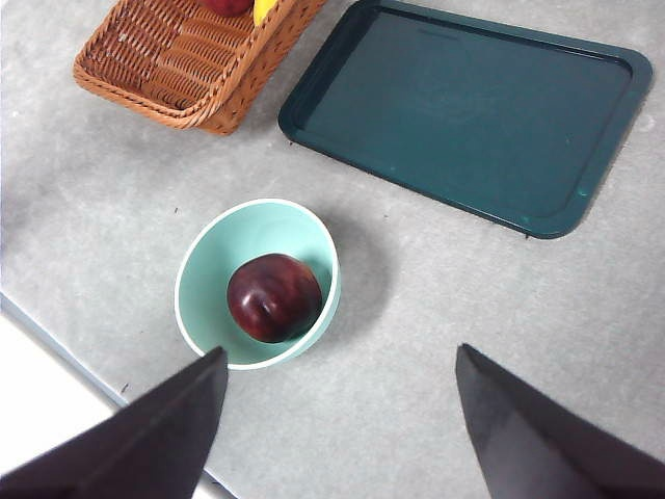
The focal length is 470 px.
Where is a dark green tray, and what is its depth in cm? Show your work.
Position in the image: (468, 115)
Edge pixels: (324, 43), (615, 156)
Apparent span = √((615 − 324)² + (156 − 43)²) = 312 px
Actual span ≈ 27.0 cm
Distance from the camera = focal length × actual span ÷ apparent span = 470 × 27.0 ÷ 312 = 40.7 cm
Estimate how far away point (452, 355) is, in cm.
31.3
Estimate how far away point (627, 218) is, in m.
0.313
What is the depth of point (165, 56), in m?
0.496
